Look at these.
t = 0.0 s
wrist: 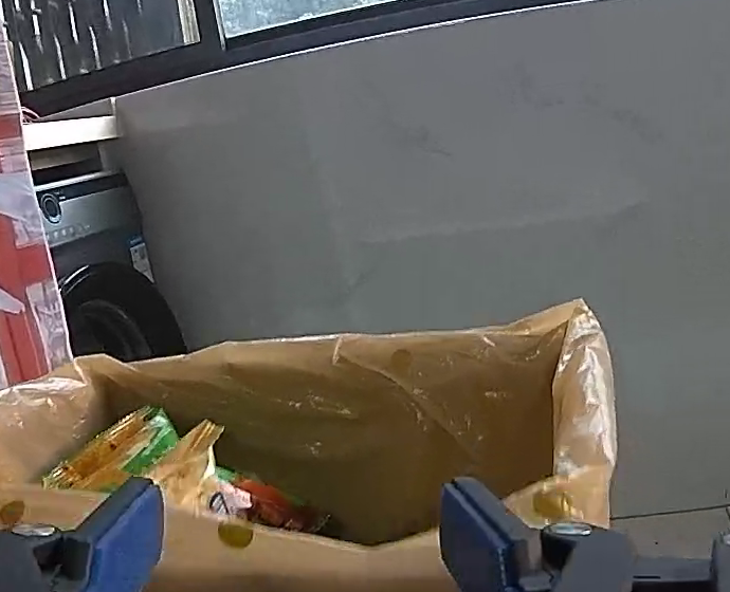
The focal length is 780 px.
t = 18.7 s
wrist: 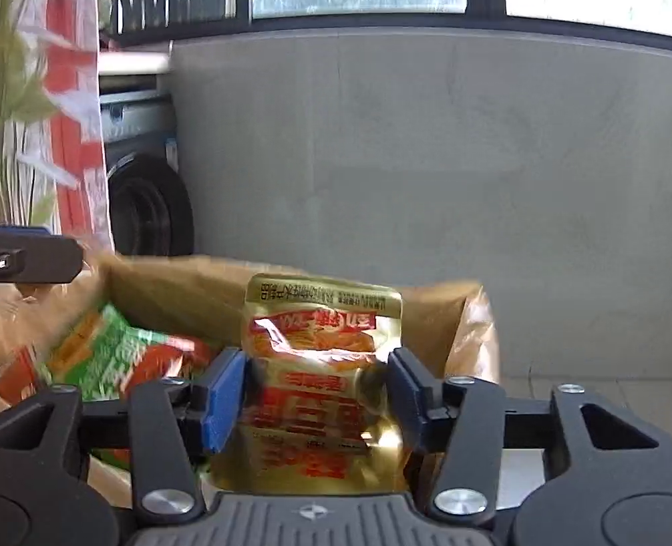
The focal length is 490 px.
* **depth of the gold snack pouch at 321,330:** 0.5 feet
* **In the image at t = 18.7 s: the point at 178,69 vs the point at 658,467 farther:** the point at 178,69
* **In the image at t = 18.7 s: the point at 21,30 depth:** 1.8 feet
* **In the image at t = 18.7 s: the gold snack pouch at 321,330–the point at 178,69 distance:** 4.8 feet
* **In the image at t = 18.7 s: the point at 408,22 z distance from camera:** 4.2 feet
